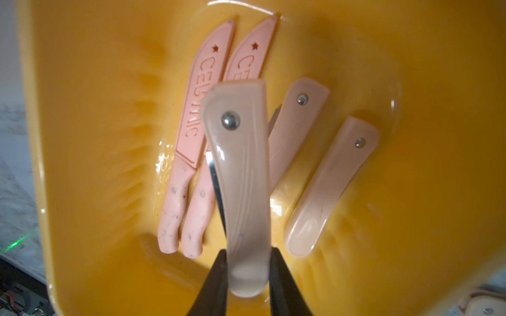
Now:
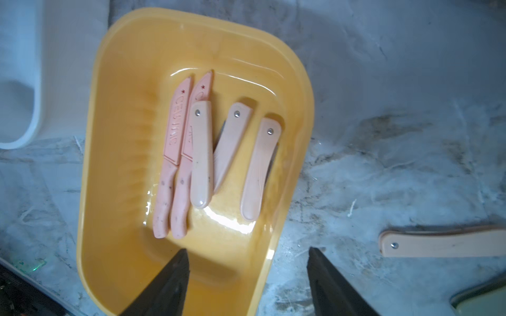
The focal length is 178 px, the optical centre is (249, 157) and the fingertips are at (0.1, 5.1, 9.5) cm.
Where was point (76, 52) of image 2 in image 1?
out of view
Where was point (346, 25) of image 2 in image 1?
out of view
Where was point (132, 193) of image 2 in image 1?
[128, 199]
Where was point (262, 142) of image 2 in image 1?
[341, 160]
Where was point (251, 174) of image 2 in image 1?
[313, 201]
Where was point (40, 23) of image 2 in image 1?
out of view
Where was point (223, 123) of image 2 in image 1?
[276, 111]
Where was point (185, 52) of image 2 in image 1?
out of view
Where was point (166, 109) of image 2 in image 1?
[182, 77]
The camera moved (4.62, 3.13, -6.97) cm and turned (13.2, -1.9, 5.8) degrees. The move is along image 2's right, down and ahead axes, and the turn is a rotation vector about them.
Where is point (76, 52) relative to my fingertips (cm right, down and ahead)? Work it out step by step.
In image 1: out of view, so can't triangulate
Estimated depth ≈ 16.3 cm
Right of the camera ≈ -15.9 cm
Down from the camera ≈ -9.0 cm
Offset = (right, down, depth) - fingertips = (-15.9, -9.0, 16.3) - (0.1, 5.1, 9.5) = (-16.0, -14.1, 6.8) cm
Would the fingertips close on that exact spot? no
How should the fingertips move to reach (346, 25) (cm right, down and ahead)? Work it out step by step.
In image 1: out of view, so can't triangulate
Estimated depth ≈ 15.4 cm
Right of the camera ≈ 8.5 cm
Down from the camera ≈ -10.7 cm
Offset = (right, down, depth) - fingertips = (8.5, -10.7, 15.4) - (0.1, 5.1, 9.5) = (8.4, -15.8, 5.9) cm
Would the fingertips close on that exact spot? no
